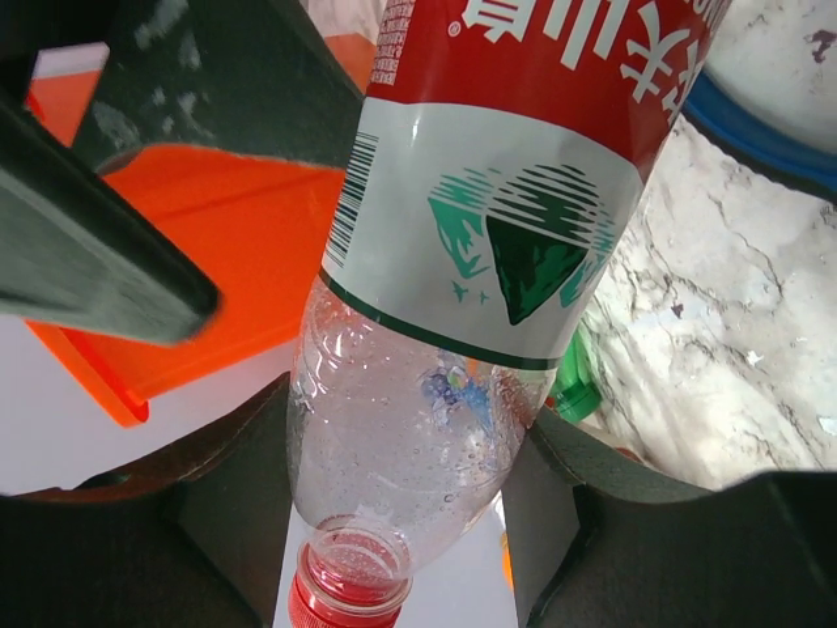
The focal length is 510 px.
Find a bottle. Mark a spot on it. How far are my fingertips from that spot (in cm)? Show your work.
Where the fingertips would meet: at (399, 385), depth ≈ 14.9 cm
Bottle: at (518, 117), depth ≈ 7.9 cm
Ahead = object depth - fingertip depth = 7.9 - 14.9 = -7.0 cm
Right of the fingertips ≈ 2.2 cm
Down from the fingertips ≈ -5.0 cm
Total distance = √(ahead² + right² + down²) = √((-7.0)² + 2.2² + (-5.0)²) = 8.9 cm
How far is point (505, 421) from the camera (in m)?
0.10
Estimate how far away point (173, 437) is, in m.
0.69
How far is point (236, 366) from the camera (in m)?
0.72
